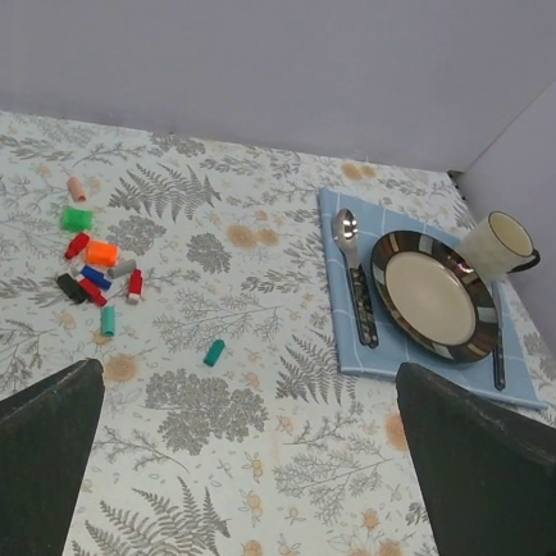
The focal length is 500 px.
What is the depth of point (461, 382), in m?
0.67
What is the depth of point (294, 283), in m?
0.65
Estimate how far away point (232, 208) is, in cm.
67.9
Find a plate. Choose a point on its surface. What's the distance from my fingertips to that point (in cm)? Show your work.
Where the fingertips would meet: at (249, 373), depth ≈ 14.9 cm
Plate: at (431, 291), depth ≈ 74.0 cm
Ahead = object depth - fingertip depth = 74.0 - 14.9 = 59.1 cm
Right of the fingertips ≈ 26.2 cm
Down from the fingertips ≈ -4.8 cm
Total distance = √(ahead² + right² + down²) = √(59.1² + 26.2² + (-4.8)²) = 64.8 cm
